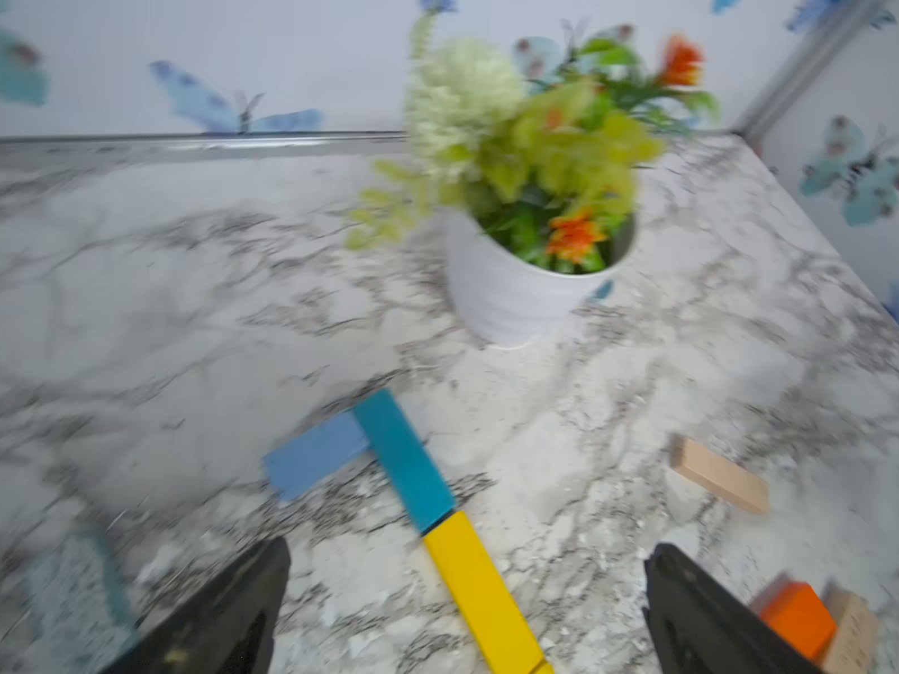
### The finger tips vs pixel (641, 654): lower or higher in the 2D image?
higher

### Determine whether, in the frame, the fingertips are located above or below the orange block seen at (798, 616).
above

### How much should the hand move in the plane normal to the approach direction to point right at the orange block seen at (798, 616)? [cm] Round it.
24 cm right and 20 cm down

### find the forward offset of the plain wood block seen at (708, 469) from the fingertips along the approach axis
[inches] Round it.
6 in

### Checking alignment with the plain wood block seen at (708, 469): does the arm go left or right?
right

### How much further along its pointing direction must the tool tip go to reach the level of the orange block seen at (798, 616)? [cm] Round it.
10 cm

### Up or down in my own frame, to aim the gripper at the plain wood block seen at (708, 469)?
down

